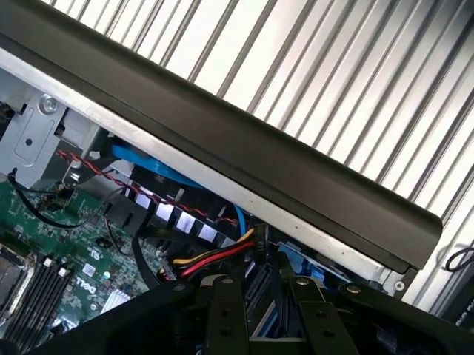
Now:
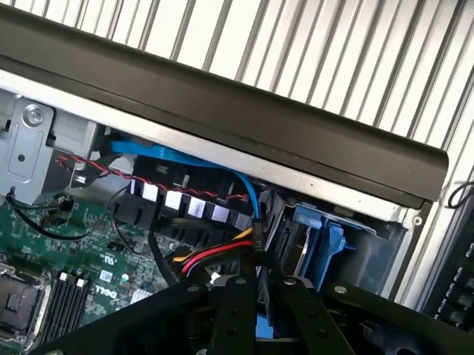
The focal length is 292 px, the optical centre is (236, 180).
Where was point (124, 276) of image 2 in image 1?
[106, 273]
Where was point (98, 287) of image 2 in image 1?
[79, 279]
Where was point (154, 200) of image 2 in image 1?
[146, 207]
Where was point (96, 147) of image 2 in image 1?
[96, 148]
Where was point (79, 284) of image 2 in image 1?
[61, 273]
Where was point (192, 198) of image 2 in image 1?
[183, 213]
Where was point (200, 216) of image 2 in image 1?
[188, 231]
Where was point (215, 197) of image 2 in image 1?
[204, 217]
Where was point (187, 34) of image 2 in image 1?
[213, 49]
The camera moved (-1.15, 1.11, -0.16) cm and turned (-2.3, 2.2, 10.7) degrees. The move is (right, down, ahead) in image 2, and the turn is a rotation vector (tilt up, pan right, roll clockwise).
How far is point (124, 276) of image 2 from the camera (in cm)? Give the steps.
Match in image 1: (106, 273)
Lens distortion: small
Corrected for the turn = (106, 273) rotated by (2.3, -2.2, -10.7) degrees = (113, 285)
Shift in x = 113 - 124 = -11 px
Pixels from centre = 113 - 236 = -123 px
Depth = (focal length * move right - pixels from centre * move ahead) / shift = (292 * (-1.15) - (-123) * (-0.16)) / (-11) = (-335.8 - 19.68) / (-11) = -355.48 / (-11) = 32.3 cm
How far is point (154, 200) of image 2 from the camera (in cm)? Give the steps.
Match in image 1: (146, 207)
Lens distortion: small
Corrected for the turn = (146, 207) rotated by (2.3, -2.2, -10.7) degrees = (140, 213)
Shift in x = 140 - 154 = -14 px
Pixels from centre = 140 - 236 = -96 px
Depth = (focal length * move right - pixels from centre * move ahead) / shift = (292 * (-1.15) - (-96) * (-0.16)) / (-14) = (-335.8 - 15.36) / (-14) = -351.16 / (-14) = 25.1 cm
